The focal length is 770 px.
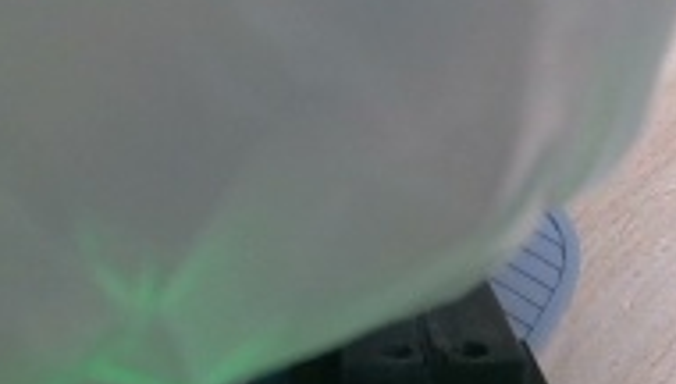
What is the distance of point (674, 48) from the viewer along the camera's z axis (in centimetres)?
13.3

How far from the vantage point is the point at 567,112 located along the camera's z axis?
13.2 cm

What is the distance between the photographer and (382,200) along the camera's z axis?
5.06 inches

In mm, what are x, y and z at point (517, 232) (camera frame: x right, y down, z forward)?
(26, 6, 113)

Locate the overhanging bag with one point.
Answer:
[115, 69]

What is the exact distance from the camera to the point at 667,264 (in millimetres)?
116

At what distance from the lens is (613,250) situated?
119 millimetres

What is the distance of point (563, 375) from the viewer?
4.42 inches

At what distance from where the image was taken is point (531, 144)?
122 millimetres

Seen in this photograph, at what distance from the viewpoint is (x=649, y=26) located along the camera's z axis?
13.5 cm

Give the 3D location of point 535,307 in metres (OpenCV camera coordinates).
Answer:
(0.030, 0.018, 0.117)
